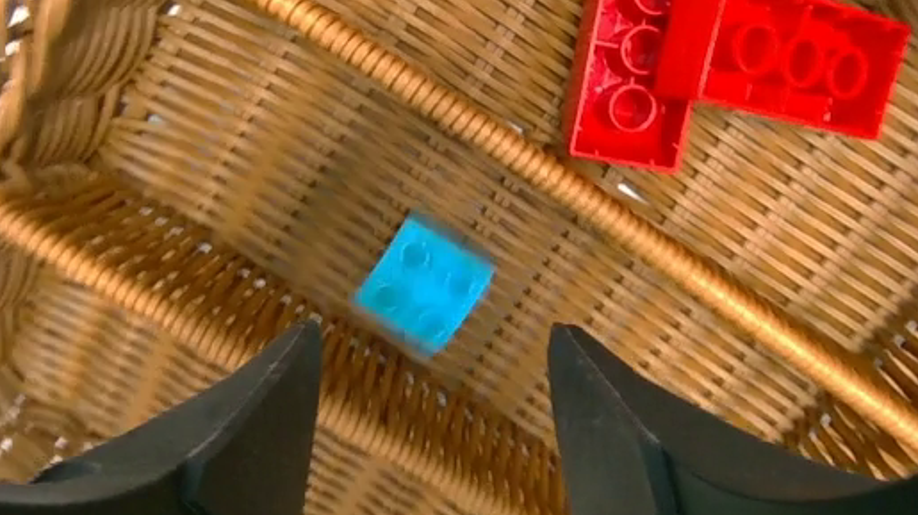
Input: To reach the red lego at column 760, row 45, does the wicker tray at column 186, row 148 need to go left or right, judging by the image?
Output: right
Input: In image coordinates, must the wicker tray at column 186, row 148 move up or down to reach the red lego at column 760, row 45?
Output: up
